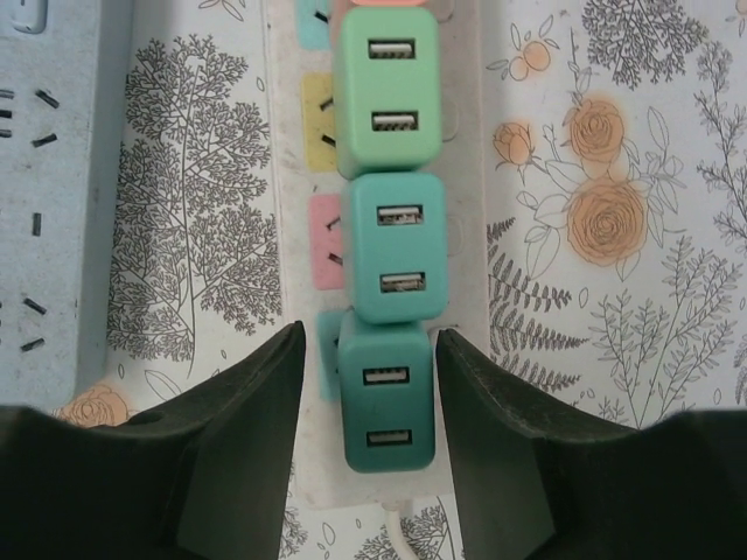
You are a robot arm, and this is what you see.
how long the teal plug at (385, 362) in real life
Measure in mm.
around 40 mm
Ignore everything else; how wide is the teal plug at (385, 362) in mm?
around 25 mm
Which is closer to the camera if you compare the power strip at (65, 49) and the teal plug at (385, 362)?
the teal plug
